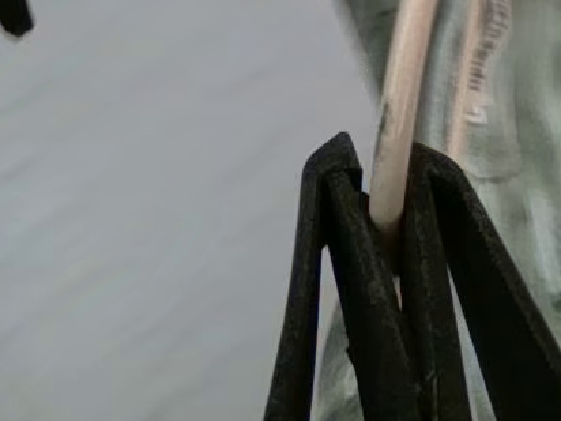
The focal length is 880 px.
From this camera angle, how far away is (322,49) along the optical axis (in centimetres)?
72.4

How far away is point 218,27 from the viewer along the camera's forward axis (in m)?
0.758

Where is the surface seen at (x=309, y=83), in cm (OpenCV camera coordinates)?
(2.4, -10.3, 71.6)

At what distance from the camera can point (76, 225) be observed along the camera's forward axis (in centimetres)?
73.4

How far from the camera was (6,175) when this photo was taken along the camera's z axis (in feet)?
2.529

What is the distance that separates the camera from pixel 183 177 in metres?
0.720

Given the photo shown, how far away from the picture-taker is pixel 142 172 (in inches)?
28.85

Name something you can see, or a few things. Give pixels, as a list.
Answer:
- cream hanger [420, 7]

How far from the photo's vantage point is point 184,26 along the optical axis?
76.9 cm

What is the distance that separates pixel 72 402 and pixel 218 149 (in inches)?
8.98

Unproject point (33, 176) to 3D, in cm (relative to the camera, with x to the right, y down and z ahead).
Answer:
(-21.1, -2.9, 76.3)

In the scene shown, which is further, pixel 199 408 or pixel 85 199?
pixel 85 199

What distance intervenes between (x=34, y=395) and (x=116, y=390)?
7.0 cm

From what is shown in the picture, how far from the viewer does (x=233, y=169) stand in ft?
2.329

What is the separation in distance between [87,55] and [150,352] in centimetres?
27.9

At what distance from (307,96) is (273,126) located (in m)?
0.037
